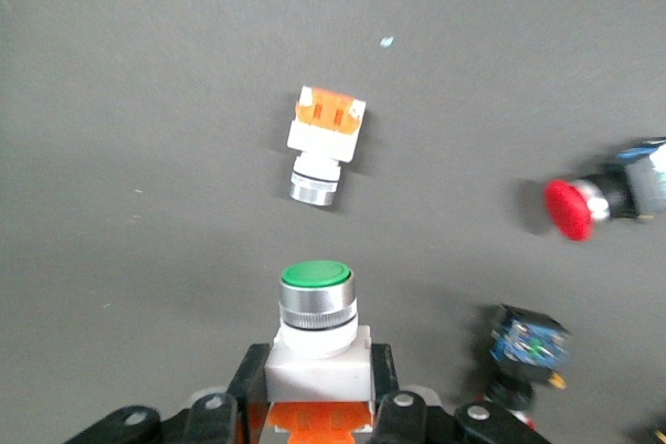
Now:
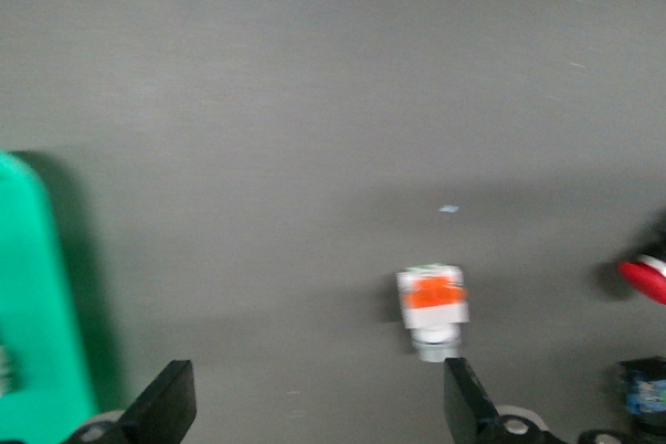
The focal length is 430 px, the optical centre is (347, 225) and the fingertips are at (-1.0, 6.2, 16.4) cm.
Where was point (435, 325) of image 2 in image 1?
[316, 153]
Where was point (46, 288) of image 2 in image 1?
out of view
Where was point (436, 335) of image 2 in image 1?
[313, 168]
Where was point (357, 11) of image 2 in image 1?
out of view
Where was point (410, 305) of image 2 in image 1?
[300, 116]
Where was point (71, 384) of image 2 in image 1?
out of view
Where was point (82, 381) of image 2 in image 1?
out of view
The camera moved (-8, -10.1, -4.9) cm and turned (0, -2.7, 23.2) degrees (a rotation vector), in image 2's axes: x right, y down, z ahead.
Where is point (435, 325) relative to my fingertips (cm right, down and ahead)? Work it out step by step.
Same point in image 1: (316, 153)
Lens distortion: small
Corrected for the turn = (316, 153) rotated by (0, 2.7, -23.2) degrees = (310, 167)
Parallax in y = 167 - 325 = -158 px
Pixels from centre = 167 - 225 = -58 px
Depth = (focal length * move down - pixels from centre * move ahead) / parallax = (430 * (-10.1) - (-58) * (-4.9)) / (-158) = (-4343 - 284.2) / (-158) = -4627.2 / (-158) = 29.3 cm
Right of the camera = (x - centre x) * depth / focal length = (435 - 347) * 29.3 / 430 = 6.0 cm
Down from the camera = (y - centre y) * depth / focal length = (325 - 225) * 29.3 / 430 = 6.8 cm
Offset = (right, down, depth) - fingertips = (6.0, 6.8, 29.3) - (-1.0, 6.2, 16.4) = (7.0, 0.6, 12.9) cm
Would closing now pinch that exact spot? no
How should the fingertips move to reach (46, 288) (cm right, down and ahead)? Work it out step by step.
Same point in image 1: out of view, so can't triangulate
Depth ~ 28.1 cm
Right of the camera ~ -19.9 cm
Down from the camera ~ 4.2 cm
Offset = (right, down, depth) - fingertips = (-19.9, 4.2, 28.1) - (-1.0, 6.2, 16.4) = (-18.9, -2.0, 11.7) cm
Would closing now pinch that exact spot? no
